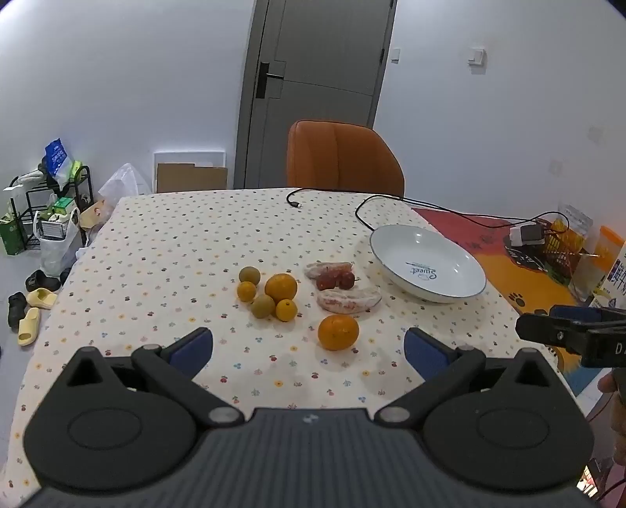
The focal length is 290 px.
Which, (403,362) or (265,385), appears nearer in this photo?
(265,385)

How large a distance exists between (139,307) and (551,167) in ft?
3.852

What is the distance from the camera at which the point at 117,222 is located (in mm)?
457

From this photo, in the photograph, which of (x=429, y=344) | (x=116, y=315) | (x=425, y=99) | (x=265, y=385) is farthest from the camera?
(x=425, y=99)

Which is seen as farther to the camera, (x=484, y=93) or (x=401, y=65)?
(x=401, y=65)

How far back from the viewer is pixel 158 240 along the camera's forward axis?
0.432 meters

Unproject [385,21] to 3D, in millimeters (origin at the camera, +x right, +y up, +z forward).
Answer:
(502, 1607, 1403)

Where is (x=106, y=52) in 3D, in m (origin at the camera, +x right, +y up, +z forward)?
(-1.210, 1.241, 1.060)

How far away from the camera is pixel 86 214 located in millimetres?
1358

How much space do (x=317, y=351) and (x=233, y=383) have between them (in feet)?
0.319

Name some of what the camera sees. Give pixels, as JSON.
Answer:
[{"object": "empty plate", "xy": [462, 291]}]

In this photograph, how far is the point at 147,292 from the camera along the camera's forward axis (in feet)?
1.090

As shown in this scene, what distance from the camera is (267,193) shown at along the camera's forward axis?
0.653 m

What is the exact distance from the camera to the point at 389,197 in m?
0.766

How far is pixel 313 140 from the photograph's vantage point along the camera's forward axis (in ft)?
2.571

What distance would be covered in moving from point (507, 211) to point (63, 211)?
2172 millimetres

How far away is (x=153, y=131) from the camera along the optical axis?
4.819ft

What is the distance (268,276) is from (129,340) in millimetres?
208
